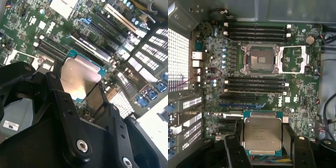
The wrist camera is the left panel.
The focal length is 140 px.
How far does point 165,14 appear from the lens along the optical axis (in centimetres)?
25.2

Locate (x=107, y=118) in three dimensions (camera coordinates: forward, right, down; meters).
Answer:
(0.106, 0.017, 0.026)

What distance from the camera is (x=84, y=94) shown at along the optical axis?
15.3 centimetres

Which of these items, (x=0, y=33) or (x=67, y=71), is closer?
(x=67, y=71)

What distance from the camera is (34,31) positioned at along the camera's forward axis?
0.29 metres

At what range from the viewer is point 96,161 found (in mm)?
66

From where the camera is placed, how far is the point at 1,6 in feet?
0.89

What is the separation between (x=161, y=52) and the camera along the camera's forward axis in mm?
273

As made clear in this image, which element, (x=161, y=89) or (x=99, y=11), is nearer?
(x=161, y=89)

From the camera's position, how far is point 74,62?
0.13 meters

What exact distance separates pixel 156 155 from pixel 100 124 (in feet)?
0.14

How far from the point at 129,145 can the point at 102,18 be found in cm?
26.7

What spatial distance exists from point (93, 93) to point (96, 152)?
0.08 meters

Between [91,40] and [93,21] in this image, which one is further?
[91,40]

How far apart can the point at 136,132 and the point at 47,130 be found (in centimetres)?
6.8

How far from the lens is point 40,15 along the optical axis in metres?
0.28

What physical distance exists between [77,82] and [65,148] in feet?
0.28

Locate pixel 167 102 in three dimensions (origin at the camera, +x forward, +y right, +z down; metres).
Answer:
(0.234, 0.135, 0.030)

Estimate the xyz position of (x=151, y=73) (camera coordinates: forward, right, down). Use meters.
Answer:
(0.269, 0.126, -0.019)

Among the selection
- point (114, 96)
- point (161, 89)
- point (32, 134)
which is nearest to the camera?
point (32, 134)

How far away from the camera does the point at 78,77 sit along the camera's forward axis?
0.453 feet

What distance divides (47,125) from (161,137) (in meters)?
0.64

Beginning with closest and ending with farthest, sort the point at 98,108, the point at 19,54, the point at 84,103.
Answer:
the point at 98,108, the point at 19,54, the point at 84,103
